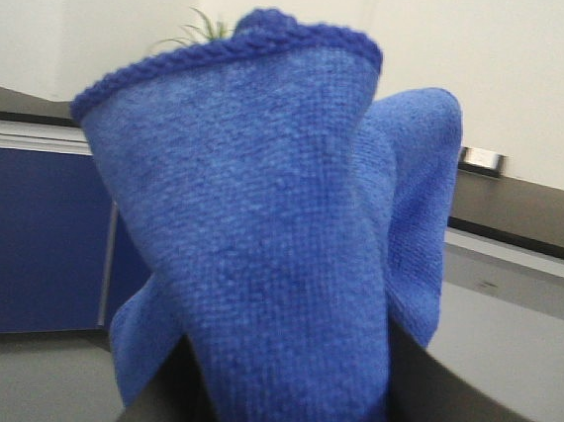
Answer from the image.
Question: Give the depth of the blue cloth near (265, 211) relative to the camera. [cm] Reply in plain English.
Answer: Along the camera's viewing axis, the blue cloth near (265, 211) is 8.0 cm out.

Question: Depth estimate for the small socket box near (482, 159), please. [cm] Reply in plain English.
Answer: The distance from the camera to the small socket box near (482, 159) is 172.6 cm.

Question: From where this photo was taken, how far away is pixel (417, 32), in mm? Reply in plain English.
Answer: Pixel (417, 32) appears at a camera distance of 1833 mm.

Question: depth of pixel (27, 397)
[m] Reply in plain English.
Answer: In this image, the depth of pixel (27, 397) is roughly 1.346 m.

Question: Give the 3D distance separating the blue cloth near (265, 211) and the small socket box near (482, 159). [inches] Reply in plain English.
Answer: A straight line from the blue cloth near (265, 211) to the small socket box near (482, 159) would be 70.9 in long.

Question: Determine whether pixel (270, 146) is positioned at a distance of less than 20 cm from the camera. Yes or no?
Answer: yes

